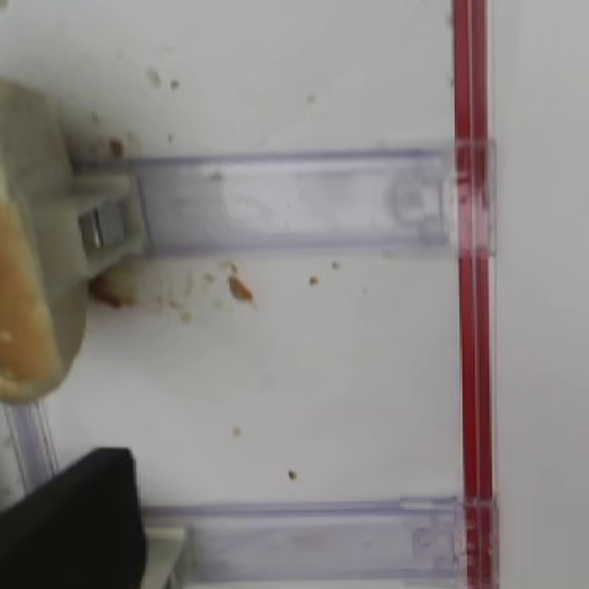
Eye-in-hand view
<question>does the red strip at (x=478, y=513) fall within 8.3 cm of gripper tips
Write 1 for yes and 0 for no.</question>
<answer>0</answer>
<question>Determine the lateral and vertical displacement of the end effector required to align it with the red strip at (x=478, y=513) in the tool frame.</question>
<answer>2.9 cm right and 10.7 cm down</answer>
